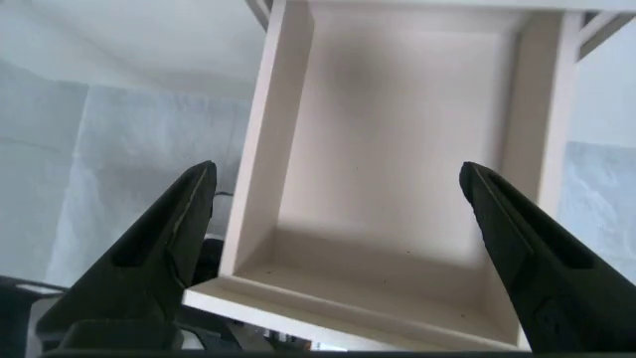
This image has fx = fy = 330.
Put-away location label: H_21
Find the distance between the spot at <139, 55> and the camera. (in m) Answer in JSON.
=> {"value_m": 0.569}
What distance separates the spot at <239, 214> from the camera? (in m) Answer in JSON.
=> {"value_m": 0.407}
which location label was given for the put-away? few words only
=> Label H_21
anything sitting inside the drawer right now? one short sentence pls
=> No, the drawer is empty.
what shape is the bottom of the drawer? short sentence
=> The drawer bottom is rectangular.
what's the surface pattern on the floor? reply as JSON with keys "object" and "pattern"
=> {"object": "floor", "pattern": "mottled"}
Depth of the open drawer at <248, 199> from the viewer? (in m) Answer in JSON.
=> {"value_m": 0.418}
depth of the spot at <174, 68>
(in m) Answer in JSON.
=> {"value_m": 0.613}
